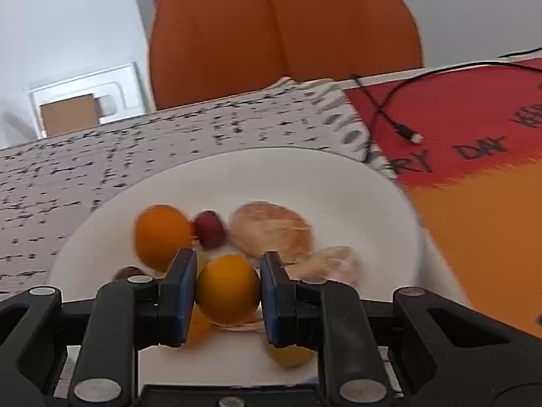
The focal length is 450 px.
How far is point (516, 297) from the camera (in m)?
0.202
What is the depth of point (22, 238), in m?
0.341
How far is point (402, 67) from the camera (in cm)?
72.7
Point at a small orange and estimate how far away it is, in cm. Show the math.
Position in the image: (163, 232)
Opposite edges: (138, 256), (181, 214)
Span in pixels = sqrt((181 - 138)**2 + (256 - 214)**2) = 60 px
True span ~ 3.6 cm
Depth = focal length * true span / span in pixels = 450 * 3.6 / 60 = 27.0 cm
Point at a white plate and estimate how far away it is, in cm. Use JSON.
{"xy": [355, 207], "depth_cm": 26.0}
